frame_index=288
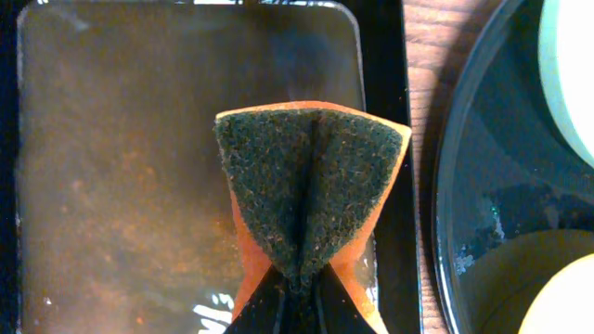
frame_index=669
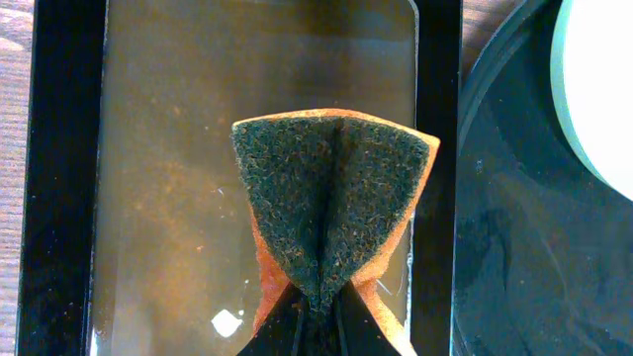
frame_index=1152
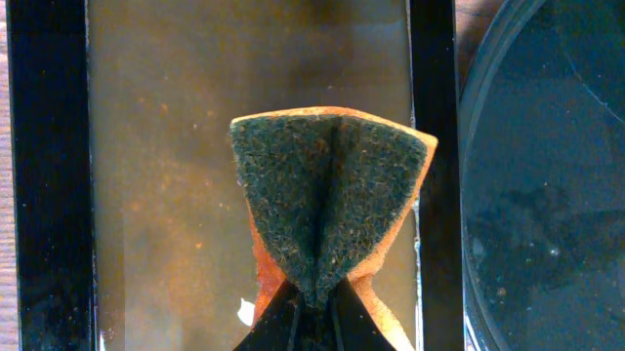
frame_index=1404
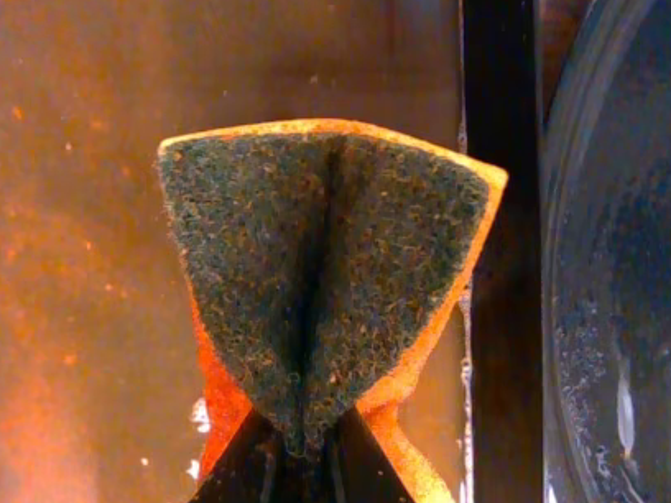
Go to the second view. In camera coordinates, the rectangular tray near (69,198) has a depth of 15 centimeters.
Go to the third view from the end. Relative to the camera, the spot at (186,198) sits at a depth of 17 centimeters.
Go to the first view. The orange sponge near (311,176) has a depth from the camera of 9 centimeters.
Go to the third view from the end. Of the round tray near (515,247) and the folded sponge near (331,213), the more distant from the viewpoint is the round tray.
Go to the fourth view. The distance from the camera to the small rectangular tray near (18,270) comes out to 15 centimeters.
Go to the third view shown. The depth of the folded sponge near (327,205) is 9 centimeters.
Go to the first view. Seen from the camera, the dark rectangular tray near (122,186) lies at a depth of 15 centimeters.
